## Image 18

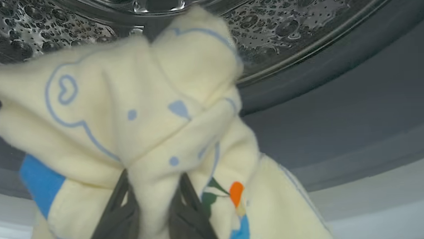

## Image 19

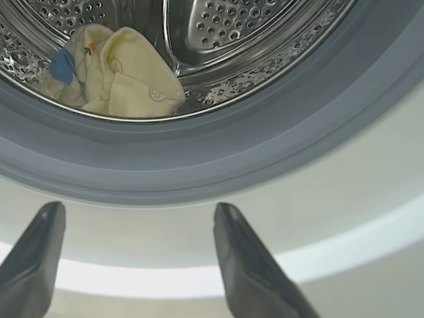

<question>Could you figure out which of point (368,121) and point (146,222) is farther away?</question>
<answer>point (146,222)</answer>
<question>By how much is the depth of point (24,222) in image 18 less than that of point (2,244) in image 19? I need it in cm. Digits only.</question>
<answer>7.1</answer>
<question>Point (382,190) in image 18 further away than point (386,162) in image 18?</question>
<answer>Yep</answer>
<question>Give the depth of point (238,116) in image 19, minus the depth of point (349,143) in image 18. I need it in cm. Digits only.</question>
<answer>9.2</answer>
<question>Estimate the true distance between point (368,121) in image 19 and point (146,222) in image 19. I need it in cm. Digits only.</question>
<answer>14.5</answer>
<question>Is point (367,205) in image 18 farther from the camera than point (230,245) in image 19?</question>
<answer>Yep</answer>
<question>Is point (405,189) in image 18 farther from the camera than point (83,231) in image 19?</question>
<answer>Nope</answer>
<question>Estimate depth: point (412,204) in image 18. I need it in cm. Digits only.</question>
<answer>18.6</answer>
